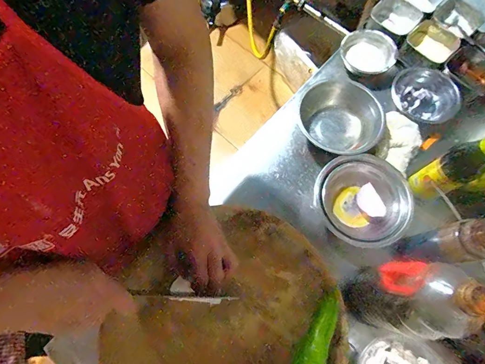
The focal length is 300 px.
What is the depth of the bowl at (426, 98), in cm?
69.1
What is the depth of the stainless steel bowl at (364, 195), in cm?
59.6
